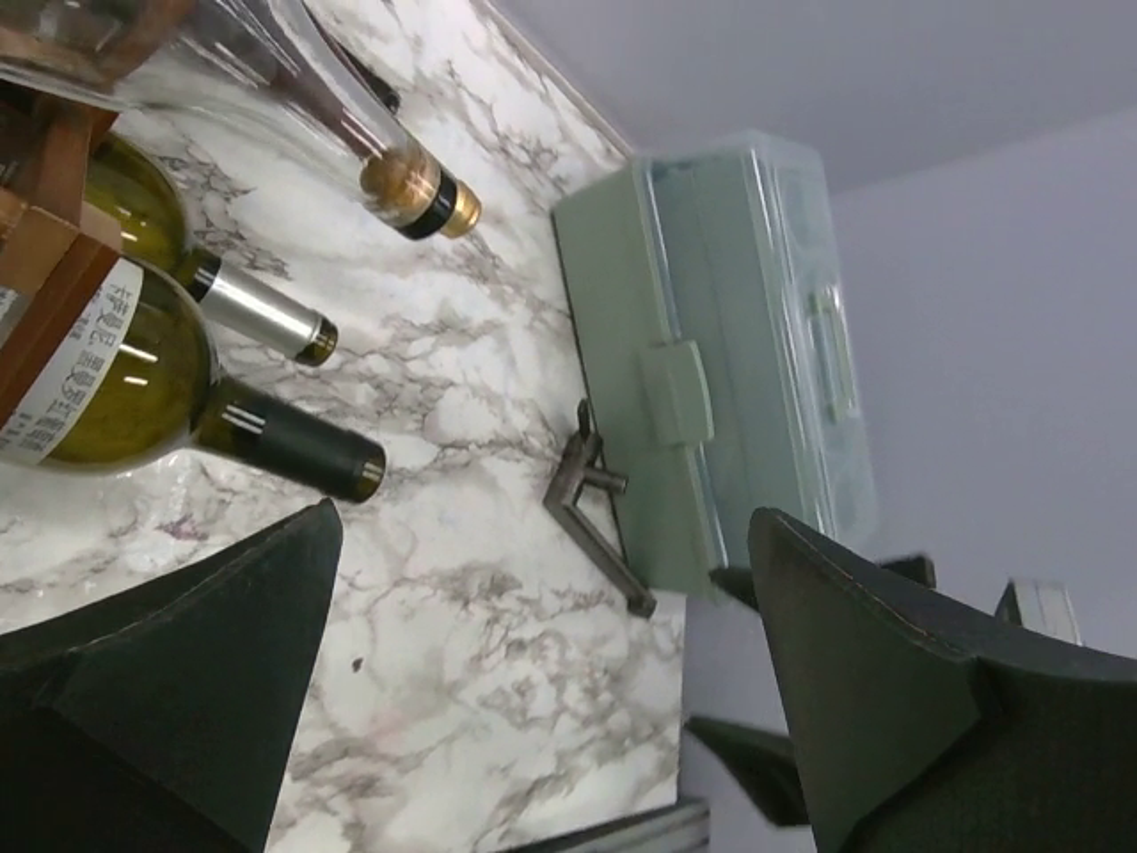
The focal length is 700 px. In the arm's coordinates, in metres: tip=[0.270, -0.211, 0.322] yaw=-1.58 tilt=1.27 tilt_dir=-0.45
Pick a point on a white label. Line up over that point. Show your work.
White label: at (64, 386)
Spot straight below the gripper: (35, 540)
Gap right in the picture ~ -0.050 m (measured in the arm's xy plane; from this camera angle, the point appears right of the landing spot)
Gap up in the picture ~ 0.039 m
Picture right, in the arm's axes = (cos(yaw), sin(yaw)) = (cos(-1.58), sin(-1.58)) = (-0.009, -1.000)
Picture up, in the arm's axes = (-sin(yaw), cos(yaw)) = (1.000, -0.009)
Move = gap right * picture right + gap up * picture up = -0.050 * (-0.009, -1.000) + 0.039 * (1.000, -0.009) = (0.039, 0.050) m
New position = tip + move = (0.270, -0.211) + (0.039, 0.050) = (0.309, -0.161) m
Length of the move = sqrt(0.039**2 + 0.050**2) = 0.063 m
Lined up to begin with (within 0.02 m)? 0.063 >= 0.02, so no
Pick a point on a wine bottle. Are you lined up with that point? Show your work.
Wine bottle: at (132, 390)
Spot straight below the gripper: (35, 540)
Gap right in the picture ~ -0.031 m (measured in the arm's xy plane; from this camera angle, the point appears right of the landing spot)
Gap up in the picture ~ 0.042 m
Picture right, in the arm's axes = (cos(yaw), sin(yaw)) = (cos(-1.58), sin(-1.58)) = (-0.009, -1.000)
Picture up, in the arm's axes = (-sin(yaw), cos(yaw)) = (1.000, -0.009)
Move = gap right * picture right + gap up * picture up = -0.031 * (-0.009, -1.000) + 0.042 * (1.000, -0.009) = (0.042, 0.031) m
New position = tip + move = (0.270, -0.211) + (0.042, 0.031) = (0.312, -0.180) m
Length of the move = sqrt(0.042**2 + 0.031**2) = 0.052 m
Lined up (within 0.02 m)? 0.052 >= 0.02, so no
